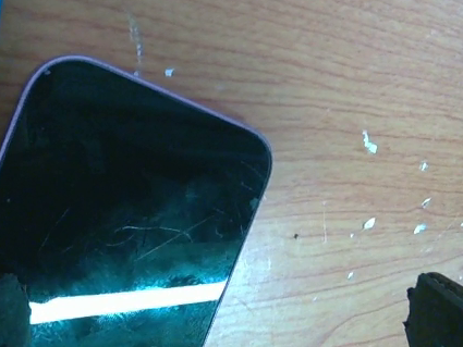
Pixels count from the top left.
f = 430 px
### For someone facing the lens head-on, which arm, right or left, could reach the phone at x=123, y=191 without crossing their body?
right

### If the phone were pushed directly away from the centre of the photo, which way would it move in the image, right or left?
left

